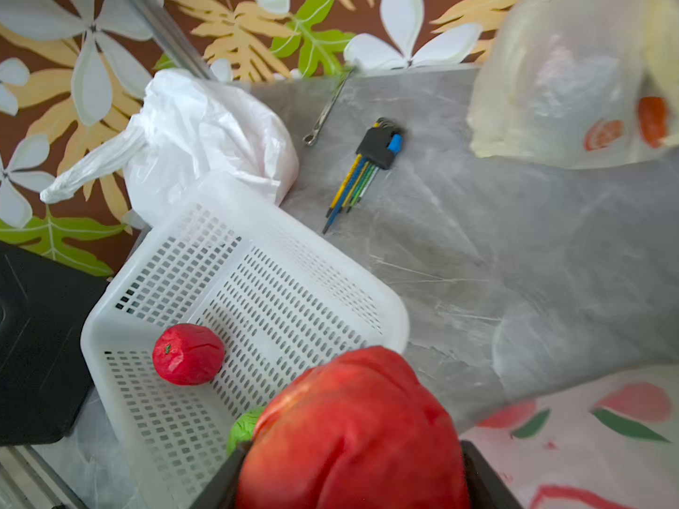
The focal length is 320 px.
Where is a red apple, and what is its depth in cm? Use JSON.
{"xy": [357, 462], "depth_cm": 6.9}
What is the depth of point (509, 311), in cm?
32.1
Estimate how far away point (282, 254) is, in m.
0.433
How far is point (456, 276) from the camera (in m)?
0.354
